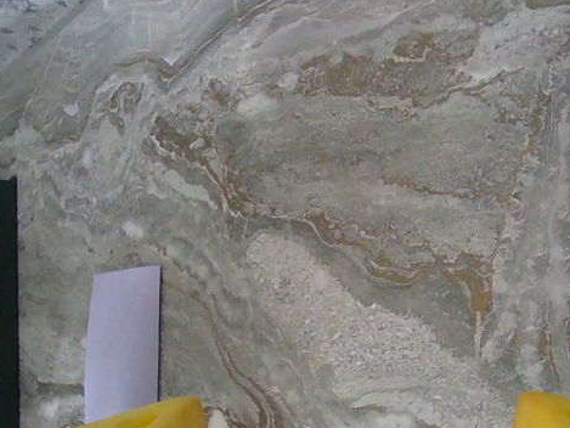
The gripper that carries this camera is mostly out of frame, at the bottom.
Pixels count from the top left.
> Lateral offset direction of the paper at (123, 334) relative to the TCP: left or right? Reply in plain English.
The lateral correction needed for the paper at (123, 334) is to the left.
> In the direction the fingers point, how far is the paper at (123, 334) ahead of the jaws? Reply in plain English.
Looking down the gripper's axis, the fingertips are behind the paper at (123, 334) by 24.6cm.
